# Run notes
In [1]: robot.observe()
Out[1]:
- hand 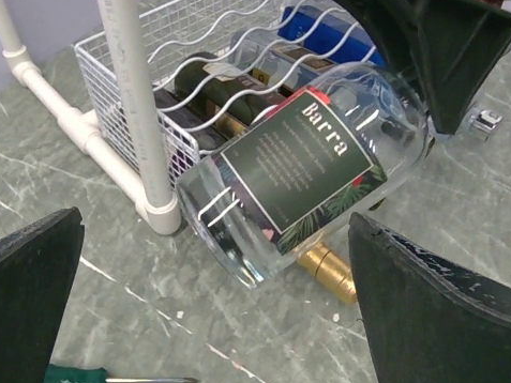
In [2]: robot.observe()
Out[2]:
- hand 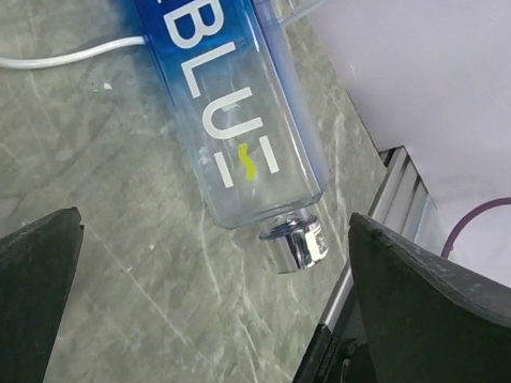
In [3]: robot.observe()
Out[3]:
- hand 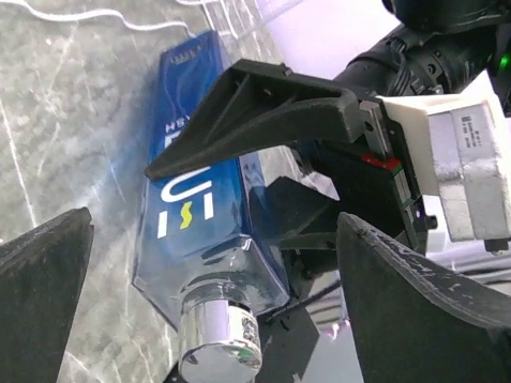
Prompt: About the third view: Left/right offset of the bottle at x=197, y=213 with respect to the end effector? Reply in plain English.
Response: I'd say 1.1 centimeters left.

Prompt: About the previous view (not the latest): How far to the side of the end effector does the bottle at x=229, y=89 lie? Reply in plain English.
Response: I'd say 0.4 centimeters right.

